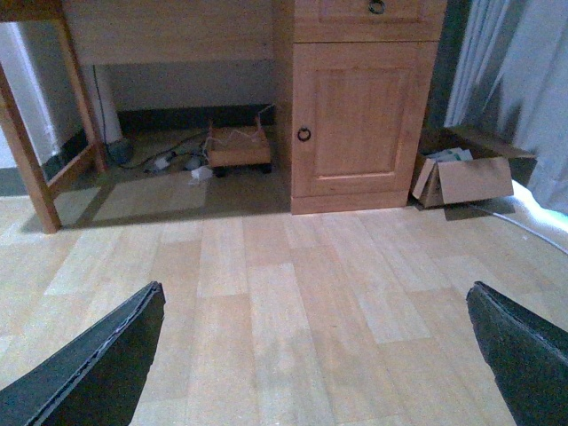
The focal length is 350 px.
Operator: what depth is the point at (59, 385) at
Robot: About 2.5 inches.
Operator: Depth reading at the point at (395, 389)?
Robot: About 25.4 inches.
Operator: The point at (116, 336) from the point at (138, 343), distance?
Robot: About 0.4 inches.
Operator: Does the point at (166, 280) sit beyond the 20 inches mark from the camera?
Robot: Yep.
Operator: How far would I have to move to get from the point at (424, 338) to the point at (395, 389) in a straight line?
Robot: About 6.0 inches.
